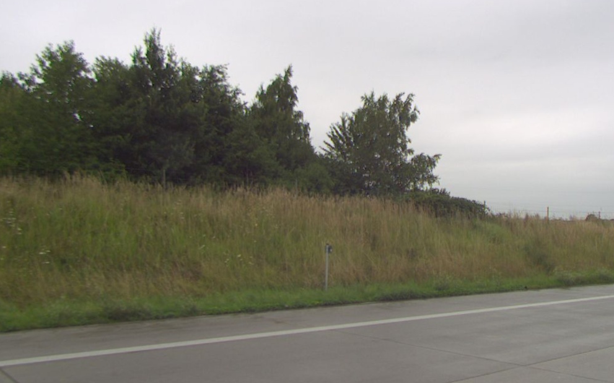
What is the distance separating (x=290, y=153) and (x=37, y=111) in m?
17.8

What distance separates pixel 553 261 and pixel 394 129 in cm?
2179

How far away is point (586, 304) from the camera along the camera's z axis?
13445 mm

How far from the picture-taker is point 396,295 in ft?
49.8

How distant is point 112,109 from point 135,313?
83.3 ft

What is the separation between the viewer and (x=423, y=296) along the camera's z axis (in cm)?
1573

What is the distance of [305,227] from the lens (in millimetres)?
21720

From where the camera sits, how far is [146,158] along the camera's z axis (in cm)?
3456

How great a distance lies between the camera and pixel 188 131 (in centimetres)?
3661

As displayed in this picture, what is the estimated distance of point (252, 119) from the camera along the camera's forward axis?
40.5 m

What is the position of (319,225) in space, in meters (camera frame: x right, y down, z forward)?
(0.46, 1.18, 22.00)

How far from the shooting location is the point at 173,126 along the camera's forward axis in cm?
3630

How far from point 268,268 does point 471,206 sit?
14.6 m

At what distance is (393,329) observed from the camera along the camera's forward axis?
9895 millimetres

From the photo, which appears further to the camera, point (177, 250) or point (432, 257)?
point (432, 257)

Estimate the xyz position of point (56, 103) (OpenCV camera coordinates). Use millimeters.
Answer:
(-12824, -4304, 33042)

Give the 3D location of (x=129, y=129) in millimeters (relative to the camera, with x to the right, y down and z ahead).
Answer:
(-9605, -3230, 34646)

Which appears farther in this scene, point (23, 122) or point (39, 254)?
point (23, 122)

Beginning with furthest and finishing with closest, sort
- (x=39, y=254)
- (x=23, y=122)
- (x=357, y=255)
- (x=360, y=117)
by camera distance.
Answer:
(x=360, y=117) > (x=23, y=122) > (x=357, y=255) > (x=39, y=254)

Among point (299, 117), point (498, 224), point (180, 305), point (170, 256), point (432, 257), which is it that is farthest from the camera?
point (299, 117)

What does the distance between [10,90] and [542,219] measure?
27.9 metres

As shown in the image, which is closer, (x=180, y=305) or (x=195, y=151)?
(x=180, y=305)

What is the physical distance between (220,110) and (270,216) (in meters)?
23.7
